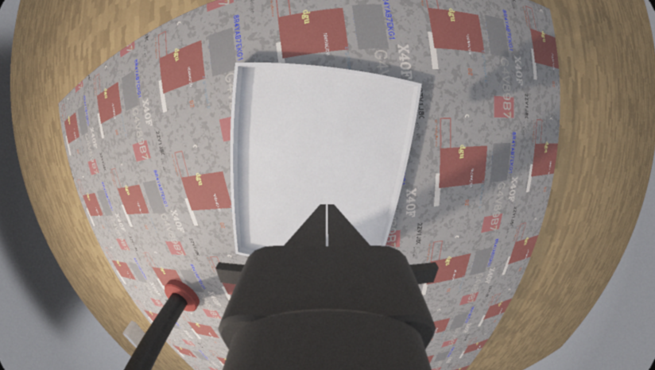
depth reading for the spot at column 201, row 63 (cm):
25.4
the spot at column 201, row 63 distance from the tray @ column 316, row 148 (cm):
20.4
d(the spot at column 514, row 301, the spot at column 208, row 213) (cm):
227.5
